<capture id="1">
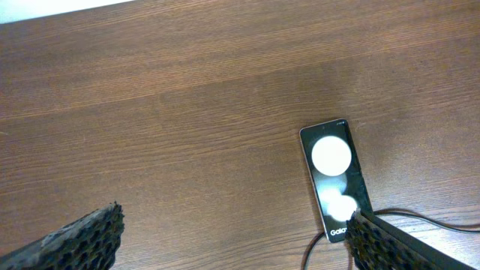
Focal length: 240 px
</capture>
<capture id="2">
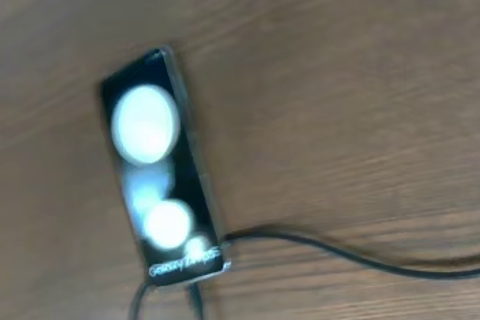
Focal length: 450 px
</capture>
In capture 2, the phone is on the left.
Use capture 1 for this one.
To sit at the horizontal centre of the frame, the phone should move left.
